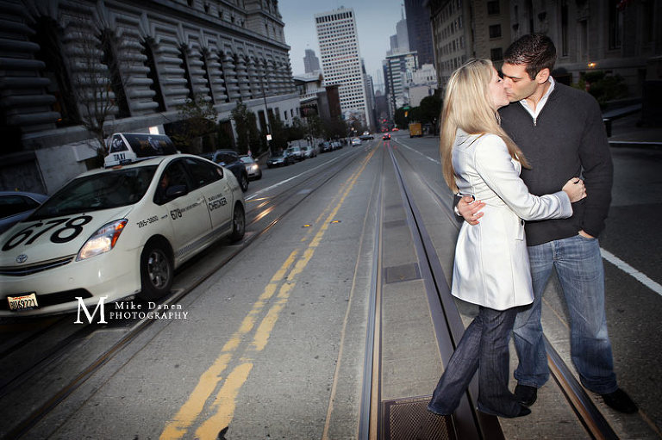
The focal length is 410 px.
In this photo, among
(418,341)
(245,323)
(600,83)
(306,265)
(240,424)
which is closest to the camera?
(240,424)

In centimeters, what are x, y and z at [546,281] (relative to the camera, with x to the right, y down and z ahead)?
(129, 37, 249)

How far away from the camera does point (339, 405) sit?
2873mm

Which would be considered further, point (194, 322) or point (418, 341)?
point (194, 322)

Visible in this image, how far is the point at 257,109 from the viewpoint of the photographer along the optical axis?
55812 mm

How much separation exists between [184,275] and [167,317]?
1.60 m

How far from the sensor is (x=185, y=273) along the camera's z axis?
6.31 meters

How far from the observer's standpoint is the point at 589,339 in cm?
246

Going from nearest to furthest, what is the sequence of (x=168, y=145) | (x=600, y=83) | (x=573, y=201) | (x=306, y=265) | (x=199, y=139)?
(x=573, y=201) → (x=306, y=265) → (x=168, y=145) → (x=600, y=83) → (x=199, y=139)

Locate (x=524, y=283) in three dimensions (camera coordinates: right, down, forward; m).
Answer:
(1.02, 0.34, 2.20)

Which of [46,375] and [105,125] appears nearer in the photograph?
[46,375]

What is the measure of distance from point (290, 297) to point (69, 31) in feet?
81.3

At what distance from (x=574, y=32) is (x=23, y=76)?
39906mm

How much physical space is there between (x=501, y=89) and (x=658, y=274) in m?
3.55

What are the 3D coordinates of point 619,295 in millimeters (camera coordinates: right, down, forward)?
(2754, 725, 3963)

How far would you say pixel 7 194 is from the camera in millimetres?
7789

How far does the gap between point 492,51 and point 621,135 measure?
5288cm

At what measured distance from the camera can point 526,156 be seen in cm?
228

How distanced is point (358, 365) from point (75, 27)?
2567 cm

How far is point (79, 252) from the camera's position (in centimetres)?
434

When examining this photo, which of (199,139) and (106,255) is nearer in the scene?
(106,255)

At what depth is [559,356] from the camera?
313 cm

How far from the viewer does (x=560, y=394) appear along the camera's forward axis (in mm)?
2717
